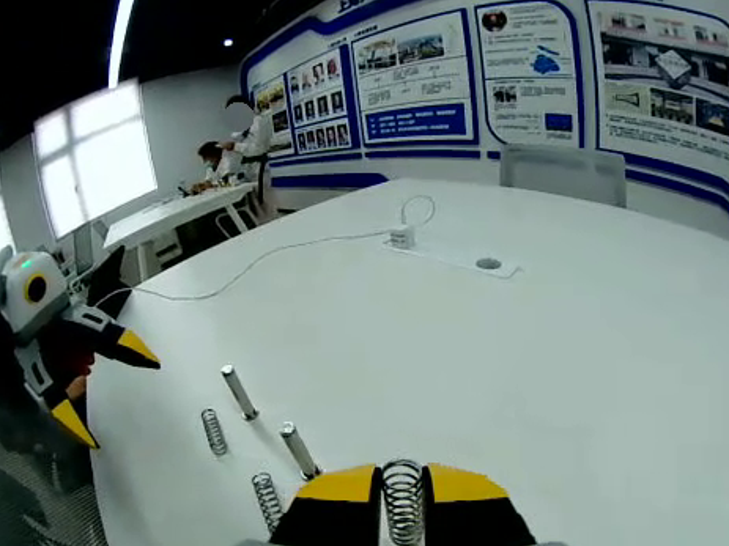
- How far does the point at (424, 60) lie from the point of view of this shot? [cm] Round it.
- ~214 cm
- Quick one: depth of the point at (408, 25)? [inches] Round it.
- ~82 in
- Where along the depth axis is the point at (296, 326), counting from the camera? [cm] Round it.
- ~41 cm
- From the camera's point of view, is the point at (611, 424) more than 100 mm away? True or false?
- true
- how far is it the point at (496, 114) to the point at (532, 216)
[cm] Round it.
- ~166 cm
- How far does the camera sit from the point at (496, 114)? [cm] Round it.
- ~195 cm
